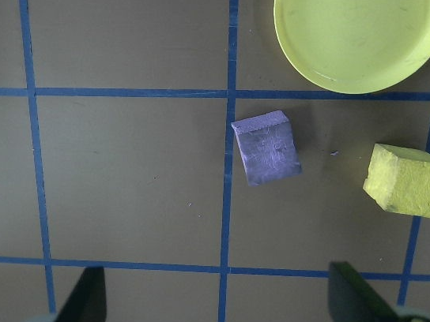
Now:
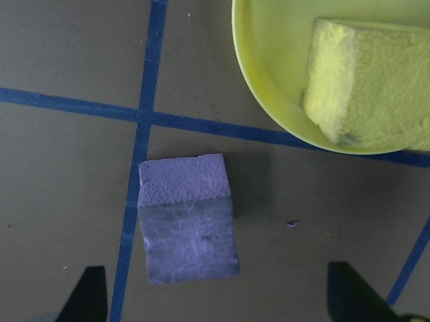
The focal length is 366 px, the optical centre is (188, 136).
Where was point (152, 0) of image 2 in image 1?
[229, 26]
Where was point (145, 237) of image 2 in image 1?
[243, 155]
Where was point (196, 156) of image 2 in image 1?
[265, 114]
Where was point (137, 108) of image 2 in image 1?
[226, 89]
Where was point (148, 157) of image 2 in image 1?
[235, 119]
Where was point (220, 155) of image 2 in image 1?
[279, 110]
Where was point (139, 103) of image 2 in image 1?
[227, 86]
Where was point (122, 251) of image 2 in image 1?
[225, 186]
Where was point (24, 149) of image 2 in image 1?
[162, 124]
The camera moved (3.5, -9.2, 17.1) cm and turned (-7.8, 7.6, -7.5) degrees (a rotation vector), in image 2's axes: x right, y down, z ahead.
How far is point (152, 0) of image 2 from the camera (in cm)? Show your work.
Match in image 1: (229, 26)
Lens distortion: small
With the camera's turn undone = (229, 26) rotated by (7.8, -7.6, 7.5) degrees = (199, -26)
Shift in x = 199 - 152 = 47 px
Pixels from centre = 199 - 188 = 11 px
Depth = (focal length · move right - pixels from centre · move ahead) / shift = (366 · 3.5 - 11 · 17.1) / 47 = (1281 - 188.1) / 47 = 1092.9 / 47 = 23.3 cm
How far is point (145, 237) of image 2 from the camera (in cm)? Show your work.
Match in image 1: (243, 155)
Lens distortion: small
With the camera's turn undone = (243, 155) rotated by (7.8, -7.6, 7.5) degrees = (194, 109)
Shift in y = 109 - 237 = -128 px
Pixels from centre = 109 - 136 = -27 px
Depth = (focal length · move down - pixels from centre · move ahead) / shift = (366 · (-9.2) - (-27) · 17.1) / (-128) = (-3367.2 - (-461.7)) / (-128) = -2905.5 / (-128) = 22.7 cm
